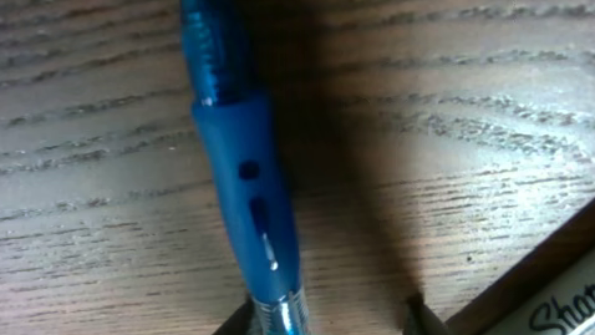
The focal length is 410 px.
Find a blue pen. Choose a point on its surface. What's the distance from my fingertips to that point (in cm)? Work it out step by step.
Where the fingertips would meet: pixel (334, 321), depth ≈ 9.5 cm
Blue pen: pixel (245, 187), depth ≈ 6.7 cm
Forward = object depth - fingertip depth = 6.7 - 9.5 = -2.8 cm
Right of the fingertips ≈ -1.5 cm
Down from the fingertips ≈ -3.2 cm
Distance = sqrt(forward^2 + right^2 + down^2) = sqrt((-2.8)^2 + (-1.5)^2 + (-3.2)^2) = 4.5 cm
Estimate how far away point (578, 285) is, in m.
0.078
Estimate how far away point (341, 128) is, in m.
0.068
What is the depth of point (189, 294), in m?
0.093
